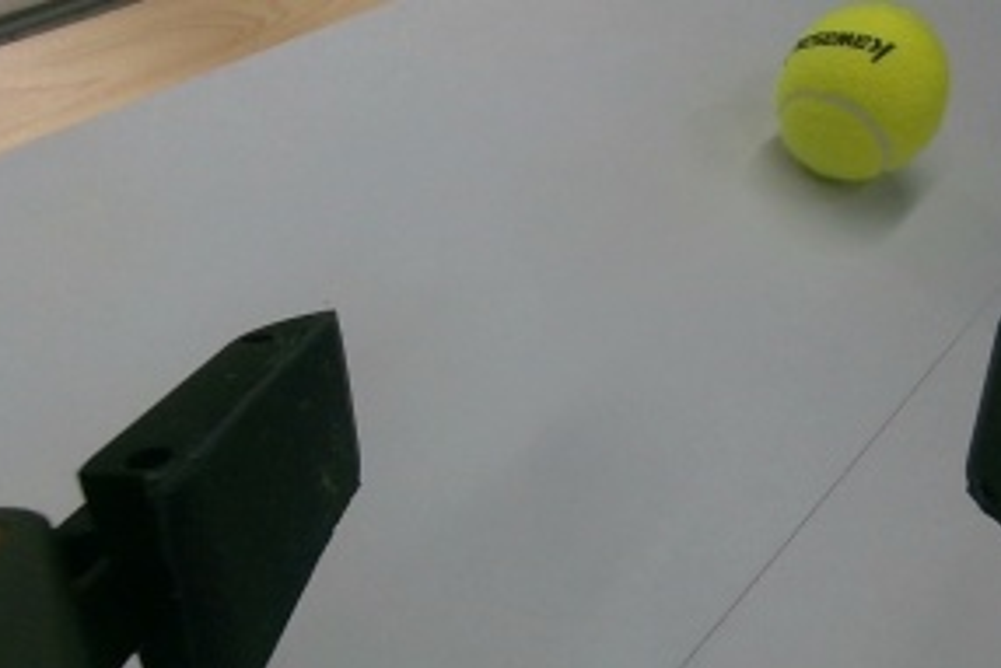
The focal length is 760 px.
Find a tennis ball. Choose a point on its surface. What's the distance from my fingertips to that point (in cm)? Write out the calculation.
Where the fingertips would meet: at (648, 386), depth ≈ 10.8 cm
Tennis ball: at (866, 75), depth ≈ 27.7 cm
Forward = object depth − fingertip depth = 27.7 − 10.8 = 16.9 cm
Right of the fingertips ≈ 8.7 cm
Down from the fingertips ≈ -12.2 cm
Straight-line distance = √(forward² + right² + down²) = √(16.9² + 8.7² + (-12.2)²) = 22.6 cm
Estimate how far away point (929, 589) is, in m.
0.222
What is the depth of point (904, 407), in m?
0.259
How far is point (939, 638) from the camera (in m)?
0.213
